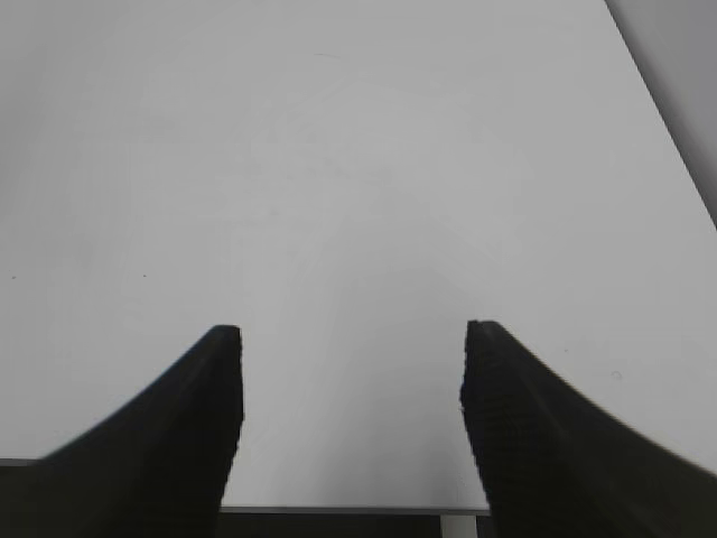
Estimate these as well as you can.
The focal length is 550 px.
How far into the scene is the point at x=137, y=19, counting from the camera?
A. 290 millimeters
B. 1283 millimeters
C. 138 millimeters
D. 609 millimeters
D
What's the straight distance from the point at x=621, y=370 over to the point at x=621, y=502?
A. 564 millimeters
B. 230 millimeters
C. 360 millimeters
C
What depth does the camera see the point at x=171, y=328 at?
A. 183 millimeters
B. 86 millimeters
C. 392 millimeters
D. 840 millimeters
C
